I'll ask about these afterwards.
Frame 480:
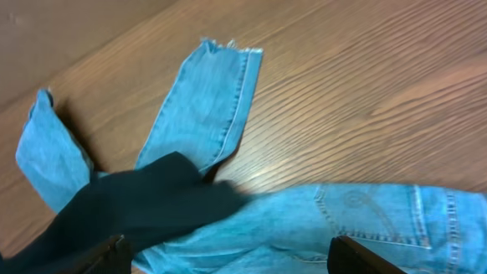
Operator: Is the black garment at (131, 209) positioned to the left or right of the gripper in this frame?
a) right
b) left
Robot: b) left
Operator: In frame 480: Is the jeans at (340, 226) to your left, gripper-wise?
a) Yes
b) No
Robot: b) No
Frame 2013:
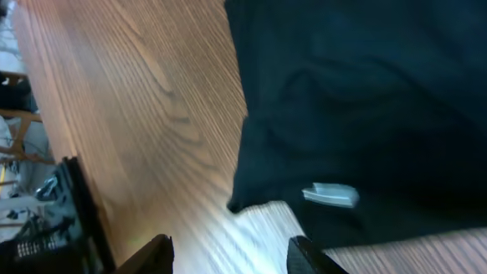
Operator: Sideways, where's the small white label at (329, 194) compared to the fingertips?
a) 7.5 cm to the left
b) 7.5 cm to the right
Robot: b) 7.5 cm to the right
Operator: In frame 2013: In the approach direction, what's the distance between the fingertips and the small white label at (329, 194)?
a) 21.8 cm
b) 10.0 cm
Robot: b) 10.0 cm
